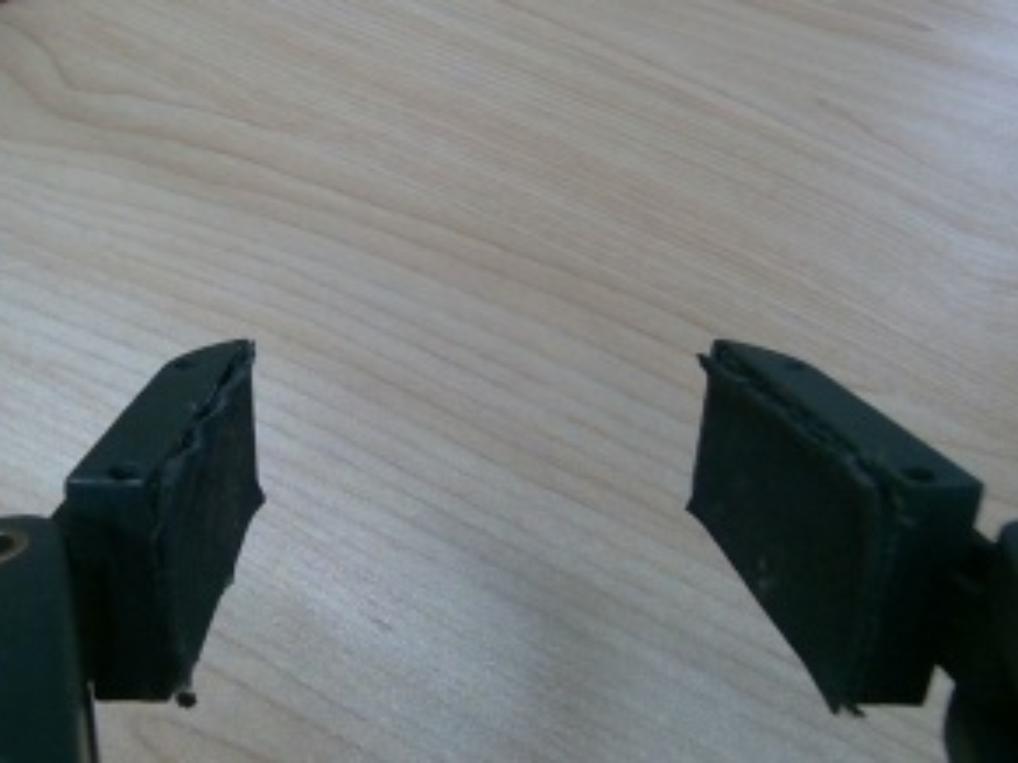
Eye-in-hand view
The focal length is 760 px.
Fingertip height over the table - 4.5 cm
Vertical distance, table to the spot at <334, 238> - 0.0 cm
